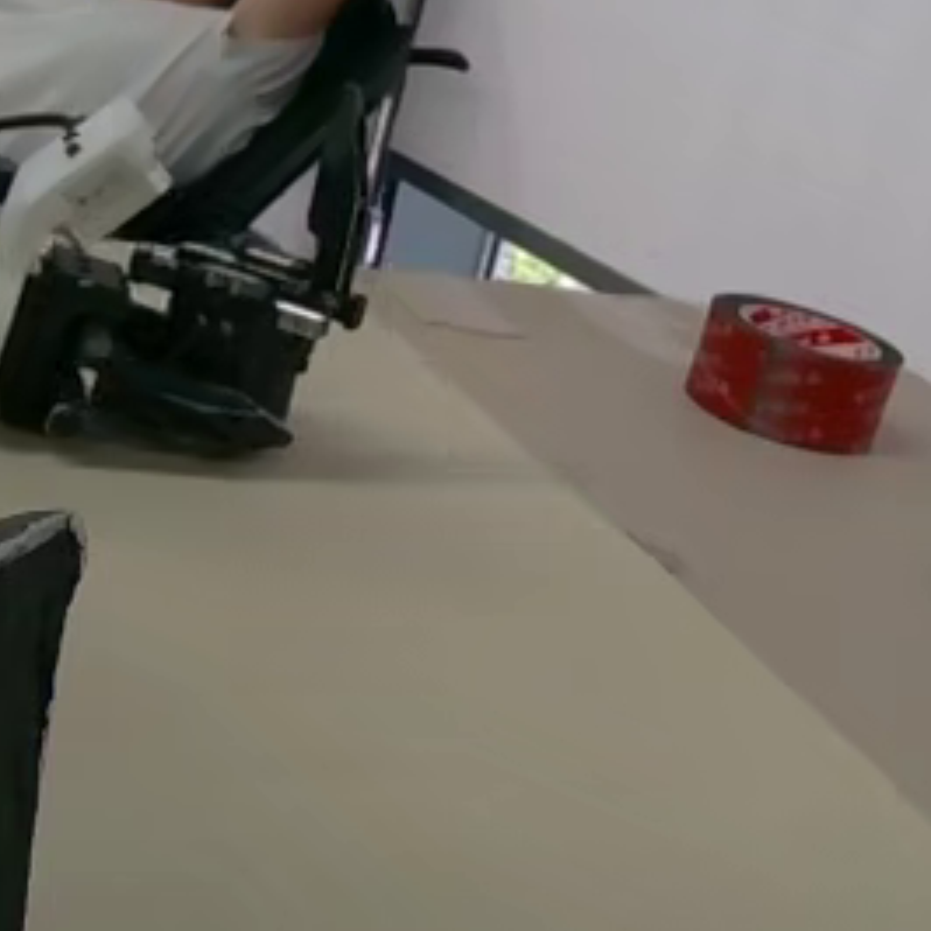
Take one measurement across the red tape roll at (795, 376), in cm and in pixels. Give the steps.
Real size ≈ 9.9 cm
Endpoints: (699, 344), (882, 405)
Apparent size = √((882 − 699)² + (405 − 344)²) = 193 px
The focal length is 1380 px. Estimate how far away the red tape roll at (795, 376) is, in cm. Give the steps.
Depth = focal length × real size ÷ apparent size = 1380 × 9.9 ÷ 193 = 70.8 cm
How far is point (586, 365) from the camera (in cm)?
73.9
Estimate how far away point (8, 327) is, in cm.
47.6
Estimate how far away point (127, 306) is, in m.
0.485
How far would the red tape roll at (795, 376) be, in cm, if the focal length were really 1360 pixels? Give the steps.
Depth = focal length × real size ÷ apparent size = 1360 × 9.9 ÷ 193 = 69.8 cm
